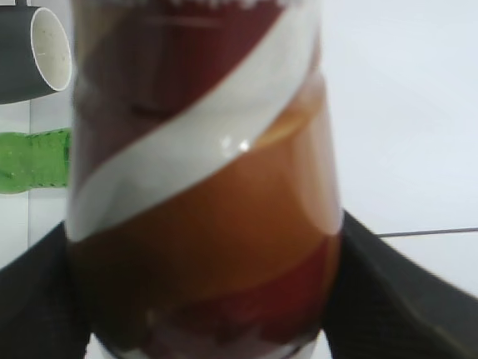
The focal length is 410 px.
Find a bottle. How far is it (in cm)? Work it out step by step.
Location: (10, 162)
Opposite edges: (19, 133), (22, 190)
Size in pixels = sqrt((22 - 19)^2 + (190 - 133)^2) = 57 px
Real size: about 5.5 cm
Depth = focal length * real size / size in pixels = 410 * 5.5 / 57 = 39.6 cm
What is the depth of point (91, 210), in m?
0.07
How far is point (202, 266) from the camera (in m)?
0.07
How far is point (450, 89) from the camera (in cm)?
49.0
